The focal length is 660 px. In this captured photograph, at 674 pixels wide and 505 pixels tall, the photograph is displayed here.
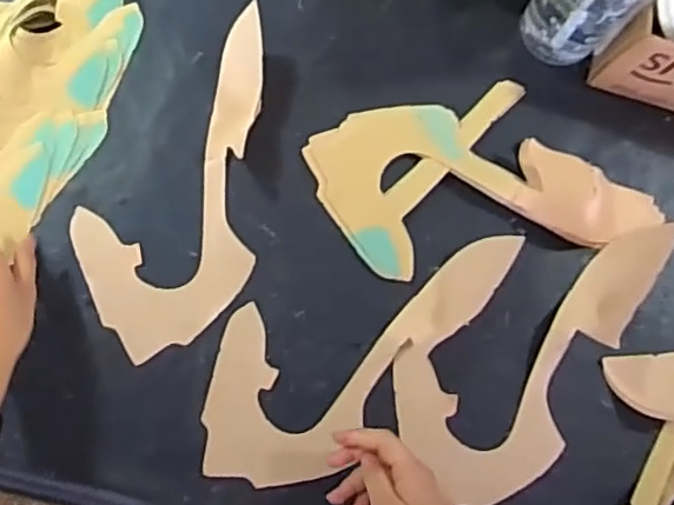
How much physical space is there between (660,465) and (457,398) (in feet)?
0.612

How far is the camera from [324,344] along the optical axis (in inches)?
23.43

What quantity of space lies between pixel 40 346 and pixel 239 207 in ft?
0.711

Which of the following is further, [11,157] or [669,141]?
[669,141]

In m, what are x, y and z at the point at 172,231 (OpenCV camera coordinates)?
(-0.153, -0.020, 0.604)

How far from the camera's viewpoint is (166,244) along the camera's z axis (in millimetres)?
601

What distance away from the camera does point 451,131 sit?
645 mm

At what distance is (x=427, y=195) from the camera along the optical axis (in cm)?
63.4

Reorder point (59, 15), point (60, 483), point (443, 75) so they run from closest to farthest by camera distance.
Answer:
point (60, 483) → point (59, 15) → point (443, 75)

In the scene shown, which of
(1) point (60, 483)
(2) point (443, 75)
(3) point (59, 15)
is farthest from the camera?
(2) point (443, 75)

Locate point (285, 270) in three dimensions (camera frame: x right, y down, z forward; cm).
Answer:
(-4.9, 1.6, 60.7)

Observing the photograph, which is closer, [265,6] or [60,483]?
[60,483]

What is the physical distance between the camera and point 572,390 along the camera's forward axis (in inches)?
24.04

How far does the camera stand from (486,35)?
0.685 metres

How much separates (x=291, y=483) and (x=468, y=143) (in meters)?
0.354

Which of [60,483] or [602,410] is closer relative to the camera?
[60,483]

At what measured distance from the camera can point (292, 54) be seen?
645 mm

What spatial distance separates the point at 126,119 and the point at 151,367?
0.772ft

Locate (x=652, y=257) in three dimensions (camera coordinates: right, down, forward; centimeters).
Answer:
(28.4, 0.5, 61.9)

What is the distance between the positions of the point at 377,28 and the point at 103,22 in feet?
0.875

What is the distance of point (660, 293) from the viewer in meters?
0.633

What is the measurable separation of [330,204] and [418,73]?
0.530 feet

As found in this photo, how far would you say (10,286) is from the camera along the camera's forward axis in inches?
19.50
